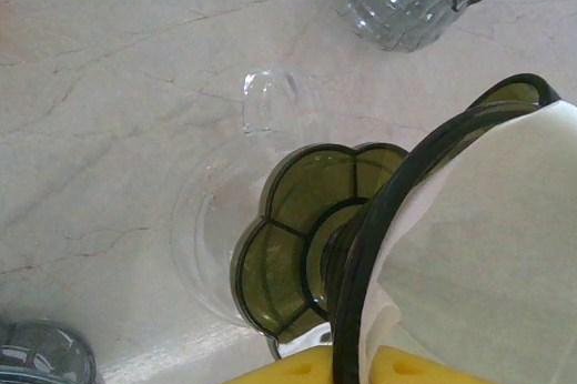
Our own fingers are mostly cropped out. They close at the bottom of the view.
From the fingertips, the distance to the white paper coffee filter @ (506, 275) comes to 72 millimeters.
